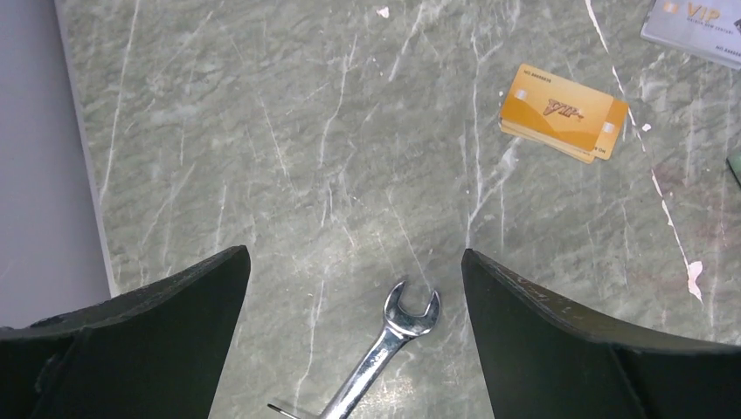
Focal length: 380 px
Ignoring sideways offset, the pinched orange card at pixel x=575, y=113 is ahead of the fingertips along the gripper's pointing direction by 0.196 m.
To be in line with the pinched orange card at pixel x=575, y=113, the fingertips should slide 0.185 m to the right.
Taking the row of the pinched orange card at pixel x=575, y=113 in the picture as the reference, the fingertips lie below it.
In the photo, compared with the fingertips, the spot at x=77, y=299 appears lower.
